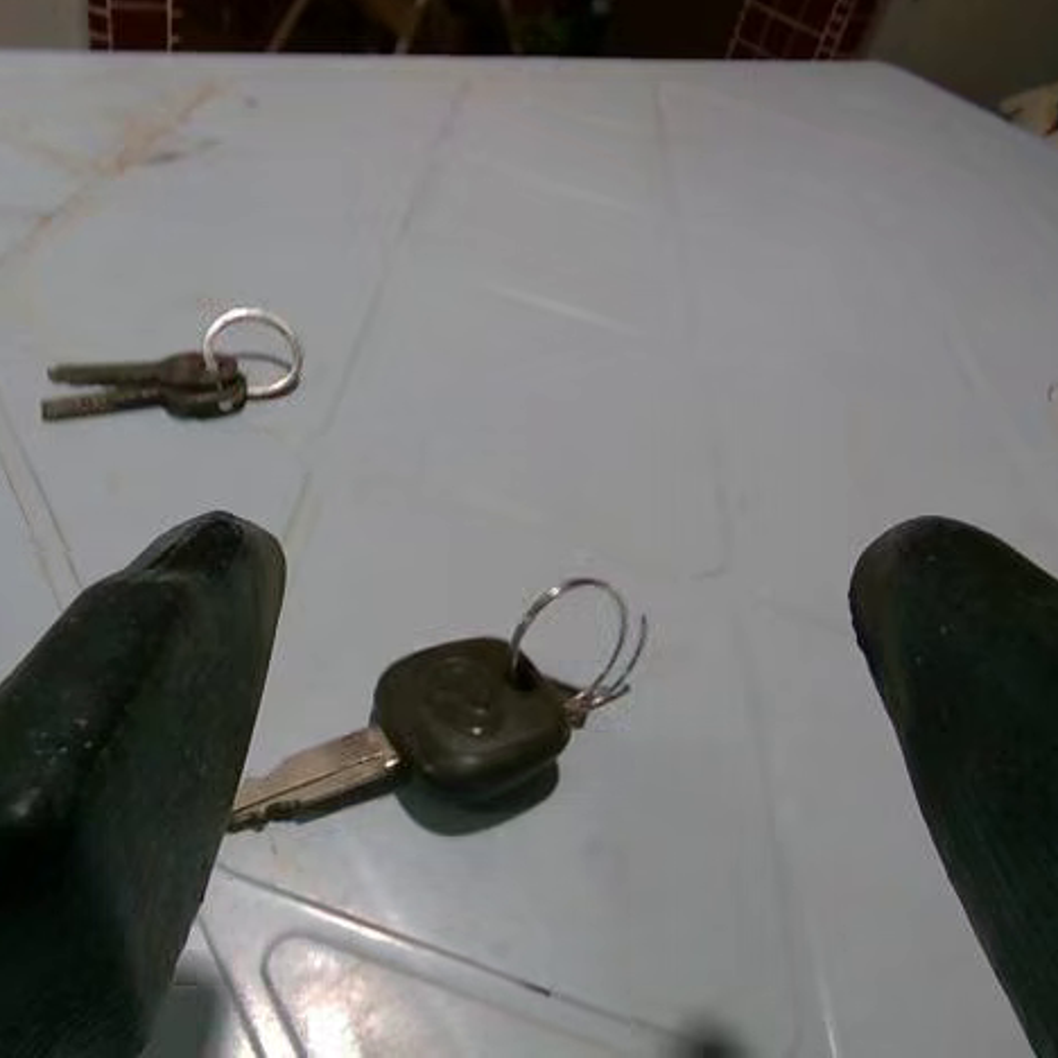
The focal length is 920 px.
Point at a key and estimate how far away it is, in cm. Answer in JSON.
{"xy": [222, 401], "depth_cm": 23.6}
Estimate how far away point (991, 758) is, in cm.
7.6
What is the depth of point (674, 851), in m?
0.168
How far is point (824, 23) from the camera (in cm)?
114.0
